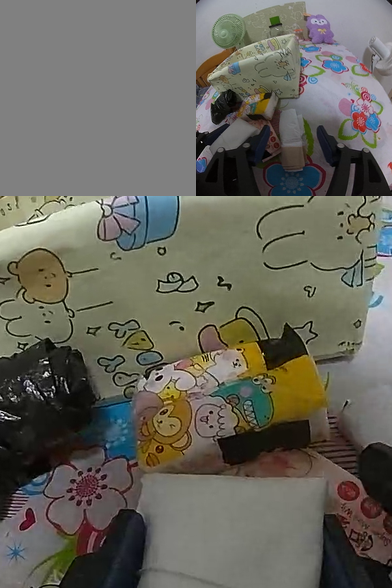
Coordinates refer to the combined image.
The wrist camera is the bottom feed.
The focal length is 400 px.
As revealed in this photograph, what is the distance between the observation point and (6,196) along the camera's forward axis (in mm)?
225

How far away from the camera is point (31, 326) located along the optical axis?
14.9 centimetres

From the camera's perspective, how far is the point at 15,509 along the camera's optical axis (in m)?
0.159

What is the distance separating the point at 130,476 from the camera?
0.165m

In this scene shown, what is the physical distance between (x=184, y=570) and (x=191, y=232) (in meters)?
0.107

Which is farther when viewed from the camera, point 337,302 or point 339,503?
point 337,302

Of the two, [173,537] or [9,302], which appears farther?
[9,302]

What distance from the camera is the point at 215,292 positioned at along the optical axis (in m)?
0.152

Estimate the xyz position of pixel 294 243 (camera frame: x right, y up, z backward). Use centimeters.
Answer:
(3.6, 5.7, -14.1)

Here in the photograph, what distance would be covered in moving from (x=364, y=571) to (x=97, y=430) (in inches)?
5.42

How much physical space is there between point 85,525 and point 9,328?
8.5 centimetres

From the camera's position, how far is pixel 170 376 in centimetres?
16.7

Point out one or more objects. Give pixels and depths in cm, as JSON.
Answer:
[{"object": "pale yellow cartoon-print fabric box", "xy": [148, 266], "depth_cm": 13.9}, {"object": "yellow cartoon-print pack", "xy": [227, 405], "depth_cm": 14.5}]

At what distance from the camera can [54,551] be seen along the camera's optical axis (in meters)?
0.144

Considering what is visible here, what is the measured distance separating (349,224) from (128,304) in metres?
0.091

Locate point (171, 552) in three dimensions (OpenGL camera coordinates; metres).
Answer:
(-0.007, -0.041, -0.098)

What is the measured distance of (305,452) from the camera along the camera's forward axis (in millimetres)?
151

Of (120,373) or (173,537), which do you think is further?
(120,373)
